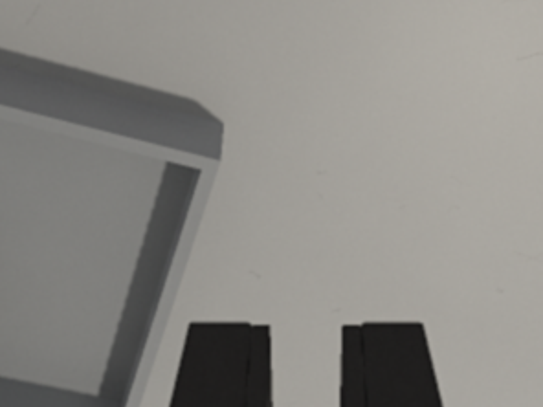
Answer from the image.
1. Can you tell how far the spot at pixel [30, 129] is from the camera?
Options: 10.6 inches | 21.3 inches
10.6 inches
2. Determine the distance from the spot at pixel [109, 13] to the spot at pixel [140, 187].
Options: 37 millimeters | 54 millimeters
54 millimeters
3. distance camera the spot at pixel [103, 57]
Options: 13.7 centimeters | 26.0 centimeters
26.0 centimeters
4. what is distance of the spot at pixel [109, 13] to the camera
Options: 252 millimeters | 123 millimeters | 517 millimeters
252 millimeters
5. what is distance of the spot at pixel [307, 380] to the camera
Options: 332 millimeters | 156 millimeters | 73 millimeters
332 millimeters
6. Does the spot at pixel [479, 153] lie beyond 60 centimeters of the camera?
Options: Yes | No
No
